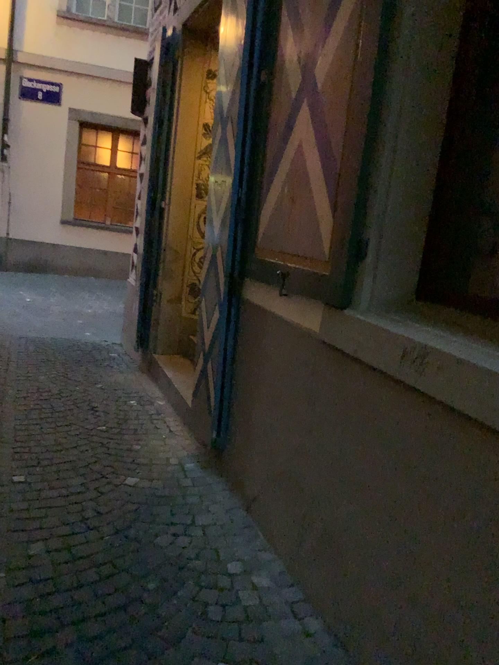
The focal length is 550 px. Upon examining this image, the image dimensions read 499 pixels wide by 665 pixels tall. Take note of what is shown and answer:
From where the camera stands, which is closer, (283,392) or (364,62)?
(364,62)

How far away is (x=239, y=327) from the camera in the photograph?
109 inches

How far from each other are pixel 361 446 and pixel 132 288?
3.30m

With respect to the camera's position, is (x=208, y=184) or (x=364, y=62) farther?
(x=208, y=184)

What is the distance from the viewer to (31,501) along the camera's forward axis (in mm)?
2547

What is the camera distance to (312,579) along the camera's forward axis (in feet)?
6.52

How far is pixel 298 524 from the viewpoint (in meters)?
2.12

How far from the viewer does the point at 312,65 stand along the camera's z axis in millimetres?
2096

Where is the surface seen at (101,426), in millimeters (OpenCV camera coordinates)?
(-946, 648, 3543)

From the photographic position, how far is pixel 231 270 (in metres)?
2.72

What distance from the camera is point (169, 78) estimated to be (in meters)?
4.35

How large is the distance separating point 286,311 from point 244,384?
55 centimetres

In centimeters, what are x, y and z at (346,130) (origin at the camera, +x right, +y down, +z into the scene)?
(33, -67, 188)

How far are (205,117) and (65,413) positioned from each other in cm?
257

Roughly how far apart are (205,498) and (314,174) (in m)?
1.62

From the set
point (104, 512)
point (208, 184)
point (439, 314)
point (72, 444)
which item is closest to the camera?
point (439, 314)

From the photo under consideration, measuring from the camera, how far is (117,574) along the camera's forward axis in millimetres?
2072

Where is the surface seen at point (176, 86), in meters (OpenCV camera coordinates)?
(-0.57, -1.89, 4.36)

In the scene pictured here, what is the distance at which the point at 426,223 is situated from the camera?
1869mm

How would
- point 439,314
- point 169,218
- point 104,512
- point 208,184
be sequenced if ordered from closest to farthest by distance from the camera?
point 439,314
point 104,512
point 208,184
point 169,218

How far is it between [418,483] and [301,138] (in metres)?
1.36

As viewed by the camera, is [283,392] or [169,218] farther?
[169,218]

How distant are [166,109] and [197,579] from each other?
11.6 ft
